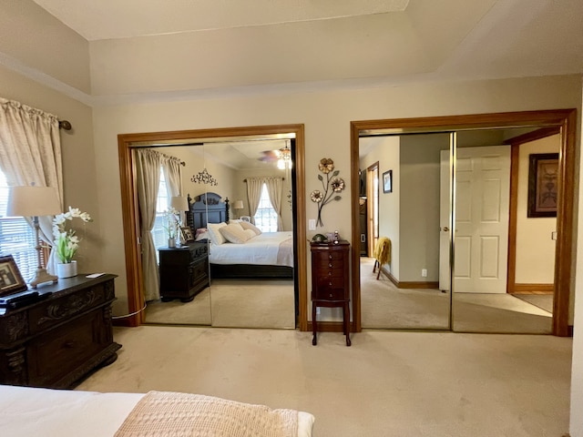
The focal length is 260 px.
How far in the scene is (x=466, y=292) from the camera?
350cm

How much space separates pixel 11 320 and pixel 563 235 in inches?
179

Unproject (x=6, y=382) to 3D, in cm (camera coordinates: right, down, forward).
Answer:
(-180, 104, 161)

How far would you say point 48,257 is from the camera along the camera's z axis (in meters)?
2.43

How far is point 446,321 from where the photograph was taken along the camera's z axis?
9.52 ft

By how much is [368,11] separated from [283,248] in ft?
7.82

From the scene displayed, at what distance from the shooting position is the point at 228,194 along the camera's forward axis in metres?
3.17

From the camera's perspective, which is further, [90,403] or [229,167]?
[229,167]

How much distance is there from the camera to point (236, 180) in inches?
124

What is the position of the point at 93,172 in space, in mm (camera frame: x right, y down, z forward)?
(-2308, -536, 2971)

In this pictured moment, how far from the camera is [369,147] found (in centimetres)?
458

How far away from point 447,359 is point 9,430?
280 centimetres

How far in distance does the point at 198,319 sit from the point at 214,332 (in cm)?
45

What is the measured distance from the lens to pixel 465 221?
11.2 feet

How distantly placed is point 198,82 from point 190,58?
8.1 inches

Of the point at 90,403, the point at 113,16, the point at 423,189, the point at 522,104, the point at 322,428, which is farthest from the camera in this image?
the point at 423,189

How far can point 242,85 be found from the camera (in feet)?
8.41

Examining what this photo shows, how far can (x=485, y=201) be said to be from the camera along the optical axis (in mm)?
3408

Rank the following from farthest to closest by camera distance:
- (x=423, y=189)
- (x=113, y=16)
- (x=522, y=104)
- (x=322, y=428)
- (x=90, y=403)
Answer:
(x=423, y=189) > (x=522, y=104) > (x=113, y=16) > (x=322, y=428) > (x=90, y=403)

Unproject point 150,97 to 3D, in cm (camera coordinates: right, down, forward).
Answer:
(-154, -132, 279)

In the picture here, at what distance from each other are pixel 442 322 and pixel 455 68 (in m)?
2.64

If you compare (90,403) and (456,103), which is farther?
(456,103)
